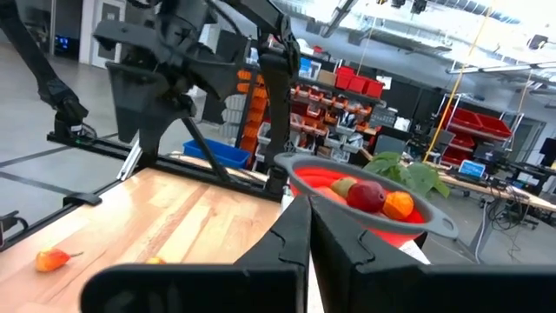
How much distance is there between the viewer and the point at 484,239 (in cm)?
288.1

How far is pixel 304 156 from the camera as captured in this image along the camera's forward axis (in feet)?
1.413

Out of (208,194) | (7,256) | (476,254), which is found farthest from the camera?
(476,254)

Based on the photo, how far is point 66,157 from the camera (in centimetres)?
259.9

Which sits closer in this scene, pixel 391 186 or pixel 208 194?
pixel 391 186

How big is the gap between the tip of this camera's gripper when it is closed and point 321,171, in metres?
0.345

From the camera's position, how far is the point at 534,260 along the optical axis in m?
3.151

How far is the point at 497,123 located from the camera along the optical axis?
193.30 inches

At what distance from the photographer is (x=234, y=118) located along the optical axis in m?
3.097

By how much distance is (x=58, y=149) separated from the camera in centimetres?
269.6

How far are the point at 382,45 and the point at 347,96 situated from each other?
10.604 ft

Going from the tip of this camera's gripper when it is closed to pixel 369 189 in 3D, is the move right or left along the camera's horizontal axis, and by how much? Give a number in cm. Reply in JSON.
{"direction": "right", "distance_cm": 10.2}

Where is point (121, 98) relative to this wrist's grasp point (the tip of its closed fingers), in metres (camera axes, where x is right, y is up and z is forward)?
(-0.173, 0.080, 0.176)

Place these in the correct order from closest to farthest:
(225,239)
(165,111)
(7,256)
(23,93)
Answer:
(165,111)
(7,256)
(225,239)
(23,93)

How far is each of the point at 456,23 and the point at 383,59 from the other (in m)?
1.190

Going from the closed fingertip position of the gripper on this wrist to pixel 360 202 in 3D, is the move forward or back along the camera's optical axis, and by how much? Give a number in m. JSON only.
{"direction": "forward", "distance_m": 0.239}

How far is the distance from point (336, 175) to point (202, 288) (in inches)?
17.13

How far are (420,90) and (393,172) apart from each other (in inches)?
201.91

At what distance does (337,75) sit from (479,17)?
3.608 m

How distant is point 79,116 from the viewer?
76.5cm

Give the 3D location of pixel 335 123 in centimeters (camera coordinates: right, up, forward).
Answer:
(49.2, 31.8, 246.4)

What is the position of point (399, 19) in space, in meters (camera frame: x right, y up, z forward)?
(1.991, 2.327, 4.627)

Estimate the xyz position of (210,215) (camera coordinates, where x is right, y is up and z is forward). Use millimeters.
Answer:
(-154, -125, 623)

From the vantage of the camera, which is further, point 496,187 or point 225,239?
point 496,187

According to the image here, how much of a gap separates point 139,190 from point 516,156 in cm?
622.3

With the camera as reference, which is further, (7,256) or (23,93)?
(23,93)

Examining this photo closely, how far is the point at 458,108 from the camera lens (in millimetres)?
5085
